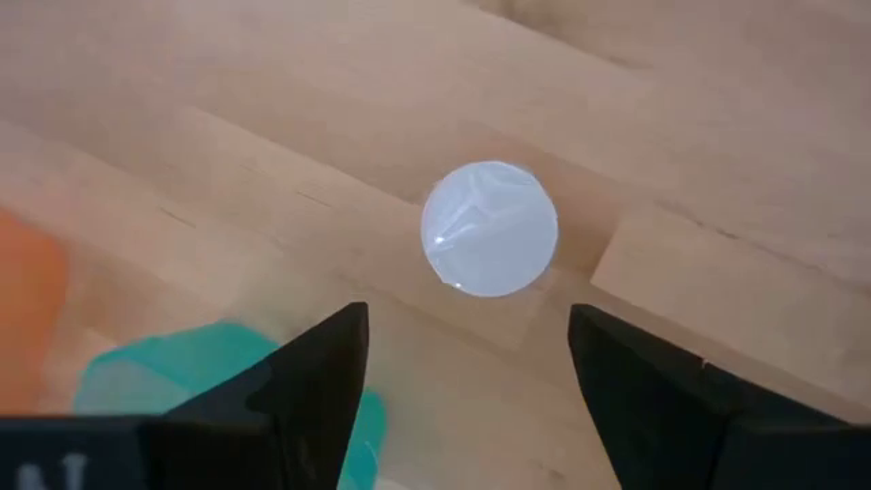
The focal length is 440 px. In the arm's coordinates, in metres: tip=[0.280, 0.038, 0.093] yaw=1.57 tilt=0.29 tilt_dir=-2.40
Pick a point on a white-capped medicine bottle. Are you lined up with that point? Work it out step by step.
White-capped medicine bottle: pixel (489, 227)
Where the gripper would land: (488, 281)
Error right in the picture ≈ -0.001 m
Error up in the picture ≈ 0.017 m
Picture right, in the arm's axes = (cos(yaw), sin(yaw)) = (cos(1.57), sin(1.57)) = (0.001, 1.000)
Picture up, in the arm's axes = (-sin(yaw), cos(yaw)) = (-1.000, 0.001)
Move = error right × picture right + error up × picture up = -0.001 × (0.001, 1.000) + 0.017 × (-1.000, 0.001) = (-0.017, -0.001) m
Goal = tip + move = (0.280, 0.038) + (-0.017, -0.001) = (0.263, 0.037) m
Length of the move = √((-0.017)² + (-0.001)²) = 0.017 m
Lined up (within 0.02 m)? 0.017 < 0.02, so yes
